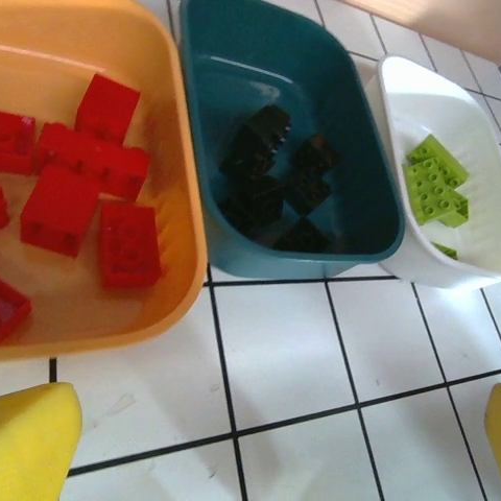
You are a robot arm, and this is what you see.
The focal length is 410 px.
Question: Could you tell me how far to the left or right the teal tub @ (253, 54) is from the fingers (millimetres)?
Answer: left 25 mm

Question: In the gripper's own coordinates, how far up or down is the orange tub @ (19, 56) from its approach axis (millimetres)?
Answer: up 68 mm

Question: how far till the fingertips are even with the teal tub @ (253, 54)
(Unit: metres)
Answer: approximately 0.363 m

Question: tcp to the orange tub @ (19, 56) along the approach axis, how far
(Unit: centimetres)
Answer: approximately 24.9 cm

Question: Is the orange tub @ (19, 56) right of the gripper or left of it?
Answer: left

